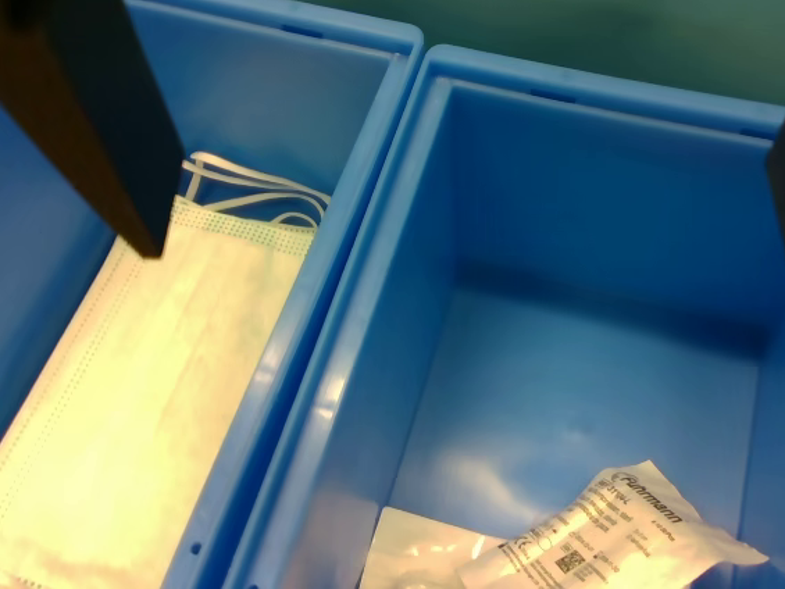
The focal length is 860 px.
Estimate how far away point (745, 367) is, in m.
0.358
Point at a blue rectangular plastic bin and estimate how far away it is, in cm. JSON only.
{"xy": [570, 300], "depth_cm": 37.8}
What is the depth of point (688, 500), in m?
0.329
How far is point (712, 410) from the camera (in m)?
0.349
